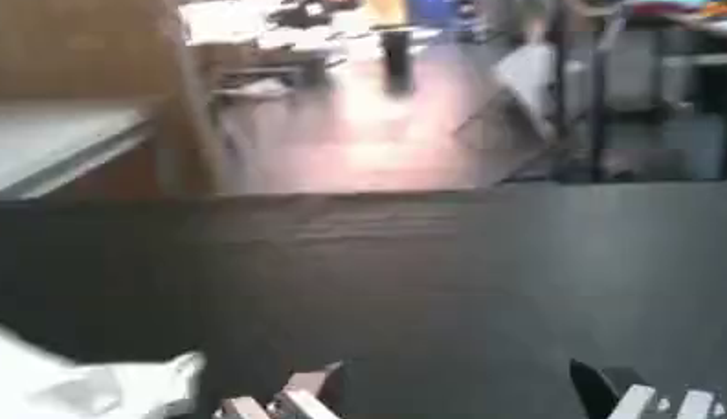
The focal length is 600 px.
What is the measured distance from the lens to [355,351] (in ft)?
1.307

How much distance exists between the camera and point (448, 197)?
61.0 centimetres

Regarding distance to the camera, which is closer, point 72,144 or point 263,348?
point 263,348

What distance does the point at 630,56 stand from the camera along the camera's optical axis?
3474 millimetres

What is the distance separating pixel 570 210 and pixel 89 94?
120.8cm

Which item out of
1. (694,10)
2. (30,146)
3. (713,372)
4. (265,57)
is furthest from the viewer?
(265,57)

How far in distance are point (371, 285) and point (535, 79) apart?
2.996 m

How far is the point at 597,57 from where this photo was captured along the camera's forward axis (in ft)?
6.597

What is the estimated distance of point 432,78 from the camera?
197.62 inches

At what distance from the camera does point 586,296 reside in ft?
1.371

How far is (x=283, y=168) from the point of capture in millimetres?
3360

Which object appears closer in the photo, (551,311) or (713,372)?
(713,372)

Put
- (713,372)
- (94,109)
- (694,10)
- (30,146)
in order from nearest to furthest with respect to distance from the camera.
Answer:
(713,372) → (30,146) → (94,109) → (694,10)

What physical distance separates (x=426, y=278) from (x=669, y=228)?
0.218m

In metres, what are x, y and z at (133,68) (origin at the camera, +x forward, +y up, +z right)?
(1.353, 0.300, -0.489)

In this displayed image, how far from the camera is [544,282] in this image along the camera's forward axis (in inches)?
17.45

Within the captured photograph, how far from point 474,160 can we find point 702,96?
167.1cm

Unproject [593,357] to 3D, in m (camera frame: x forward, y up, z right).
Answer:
(0.358, -0.092, 0.144)

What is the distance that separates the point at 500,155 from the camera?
310.0 cm

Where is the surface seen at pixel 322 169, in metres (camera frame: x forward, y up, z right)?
(3.247, 0.208, -0.209)

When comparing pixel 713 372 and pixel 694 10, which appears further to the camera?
pixel 694 10

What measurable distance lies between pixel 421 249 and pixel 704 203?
269mm

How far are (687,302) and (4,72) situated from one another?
1.580 metres
